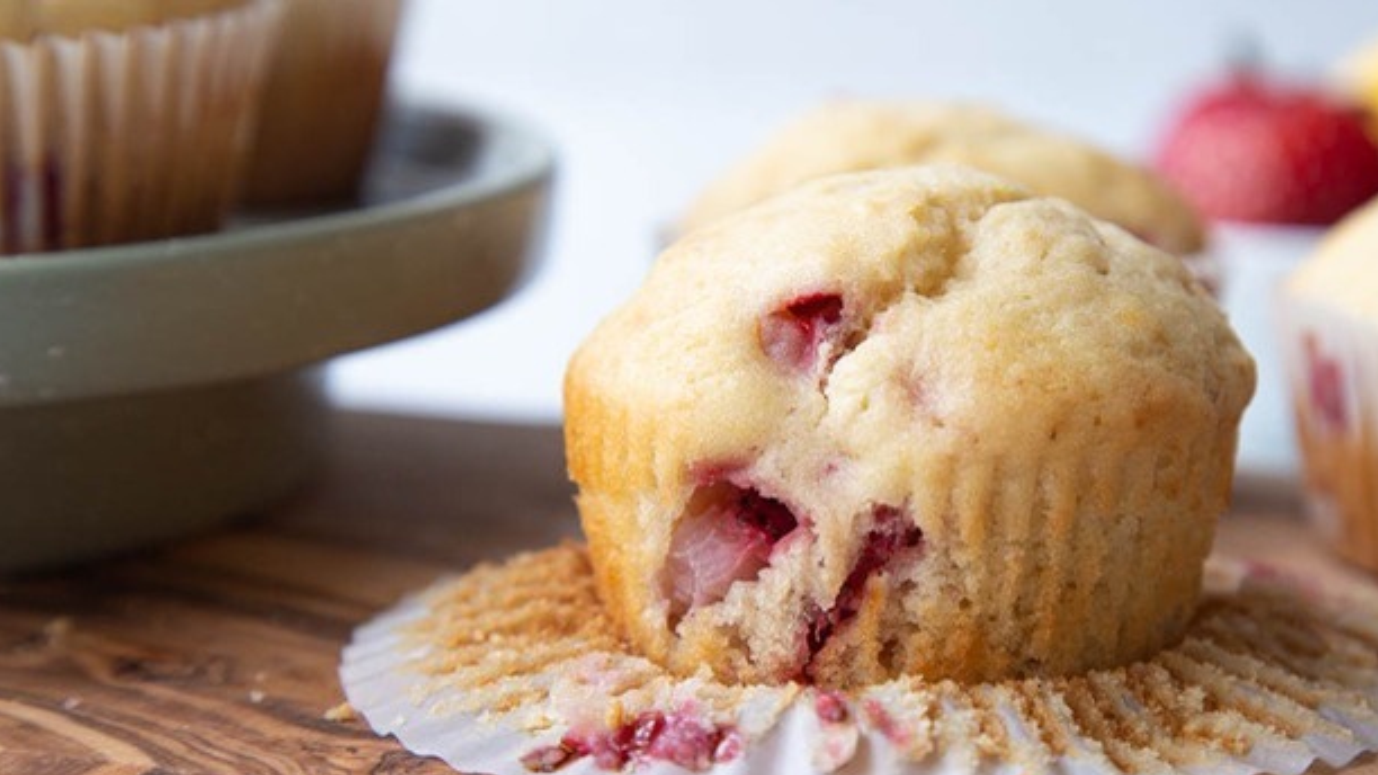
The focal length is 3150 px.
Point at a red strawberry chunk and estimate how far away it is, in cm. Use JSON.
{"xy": [865, 566], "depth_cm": 31.1}
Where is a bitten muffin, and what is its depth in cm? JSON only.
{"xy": [904, 438], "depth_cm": 30.7}
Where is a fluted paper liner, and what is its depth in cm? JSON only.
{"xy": [890, 735], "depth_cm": 30.1}
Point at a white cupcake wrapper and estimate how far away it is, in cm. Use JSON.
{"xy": [881, 758], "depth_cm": 29.9}
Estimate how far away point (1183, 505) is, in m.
0.327
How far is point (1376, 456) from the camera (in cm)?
39.4
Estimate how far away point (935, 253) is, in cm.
32.0
